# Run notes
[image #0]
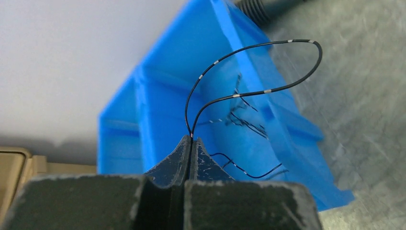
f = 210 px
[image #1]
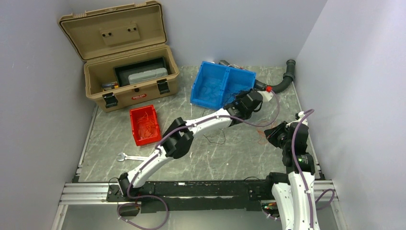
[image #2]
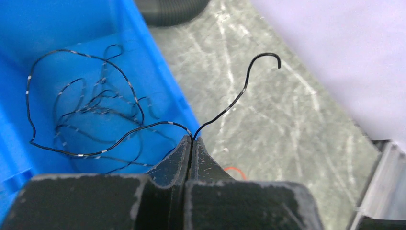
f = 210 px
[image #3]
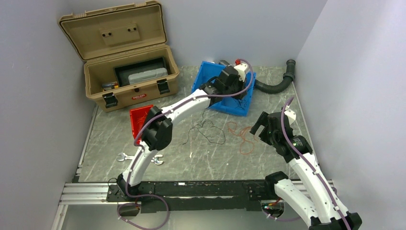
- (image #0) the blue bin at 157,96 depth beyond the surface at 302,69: 41 millimeters
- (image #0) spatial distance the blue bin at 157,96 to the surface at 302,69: 184 millimeters
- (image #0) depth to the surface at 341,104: 206 millimeters
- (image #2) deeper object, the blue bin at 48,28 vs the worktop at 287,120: the worktop
